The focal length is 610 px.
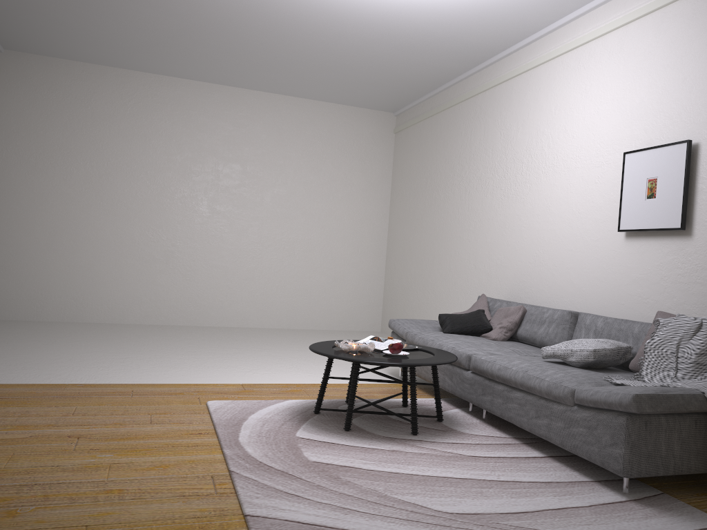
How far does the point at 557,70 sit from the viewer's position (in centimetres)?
535

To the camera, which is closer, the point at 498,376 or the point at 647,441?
the point at 647,441

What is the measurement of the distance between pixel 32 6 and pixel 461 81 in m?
4.45

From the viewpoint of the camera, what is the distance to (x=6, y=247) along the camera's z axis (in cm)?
732

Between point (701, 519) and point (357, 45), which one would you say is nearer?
point (701, 519)

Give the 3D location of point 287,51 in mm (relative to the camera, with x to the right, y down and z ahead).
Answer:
(-977, -2313, 6601)

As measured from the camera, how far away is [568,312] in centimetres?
444

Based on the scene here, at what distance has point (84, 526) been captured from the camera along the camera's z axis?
2140 millimetres

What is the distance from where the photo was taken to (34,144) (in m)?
7.39

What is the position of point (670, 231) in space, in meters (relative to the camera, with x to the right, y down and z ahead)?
(1.94, -0.23, 4.05)

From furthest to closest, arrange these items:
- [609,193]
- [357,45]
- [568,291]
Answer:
[357,45], [568,291], [609,193]

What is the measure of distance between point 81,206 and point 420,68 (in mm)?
4461

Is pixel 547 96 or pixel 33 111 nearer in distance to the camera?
pixel 547 96

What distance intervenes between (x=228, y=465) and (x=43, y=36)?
5.96m

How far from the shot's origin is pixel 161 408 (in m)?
3.79

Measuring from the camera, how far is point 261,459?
2.95 metres

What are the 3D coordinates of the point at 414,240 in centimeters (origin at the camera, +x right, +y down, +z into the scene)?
(48, -33, 804)

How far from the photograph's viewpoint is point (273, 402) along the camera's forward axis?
13.4 ft

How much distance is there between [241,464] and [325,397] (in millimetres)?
1564

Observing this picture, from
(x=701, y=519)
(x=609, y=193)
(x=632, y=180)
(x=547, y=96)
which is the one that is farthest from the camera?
(x=547, y=96)

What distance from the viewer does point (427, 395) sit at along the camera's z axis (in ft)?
15.5

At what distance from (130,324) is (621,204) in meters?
6.04

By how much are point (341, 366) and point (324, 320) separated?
290 cm
